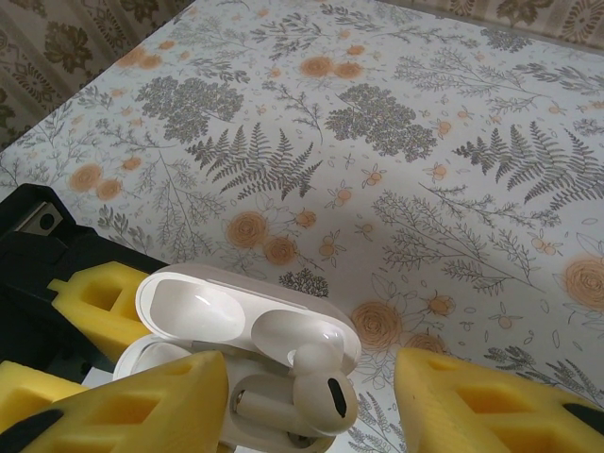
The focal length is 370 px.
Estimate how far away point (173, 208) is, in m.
0.38
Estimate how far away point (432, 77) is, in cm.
42.1
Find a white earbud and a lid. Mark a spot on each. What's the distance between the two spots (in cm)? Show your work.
White earbud: at (324, 408), depth: about 8.0 cm
Lid: at (183, 307), depth: about 9.9 cm
Gap in the image plane: about 4.1 cm
Depth gap = 9.9 - 8.0 = 1.9 cm
Straight-line distance = sqrt(gap in the image plane^2 + depth gap^2) = sqrt(4.1^2 + 1.9^2) = 4.5 cm
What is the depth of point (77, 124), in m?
0.47
